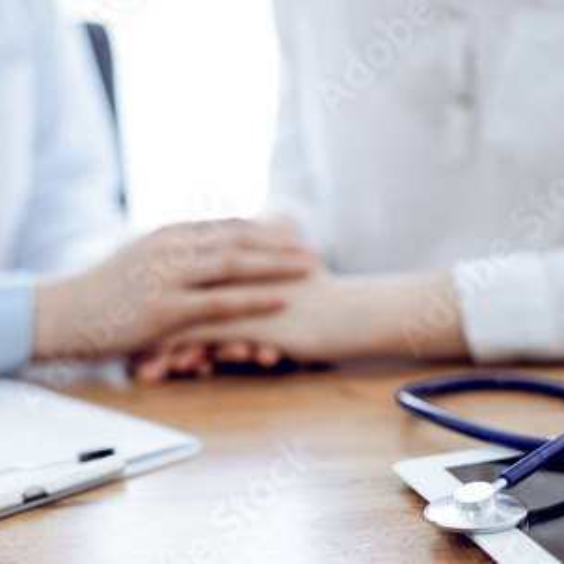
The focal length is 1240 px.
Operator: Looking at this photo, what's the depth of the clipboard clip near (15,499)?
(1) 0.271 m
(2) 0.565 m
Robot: (2) 0.565 m
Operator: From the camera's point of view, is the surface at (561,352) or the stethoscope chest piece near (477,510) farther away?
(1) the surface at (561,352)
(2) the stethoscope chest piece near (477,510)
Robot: (1) the surface at (561,352)
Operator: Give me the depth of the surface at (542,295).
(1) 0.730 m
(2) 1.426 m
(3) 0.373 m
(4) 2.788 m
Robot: (1) 0.730 m
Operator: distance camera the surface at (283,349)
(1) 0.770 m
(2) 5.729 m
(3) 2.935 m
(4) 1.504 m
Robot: (1) 0.770 m
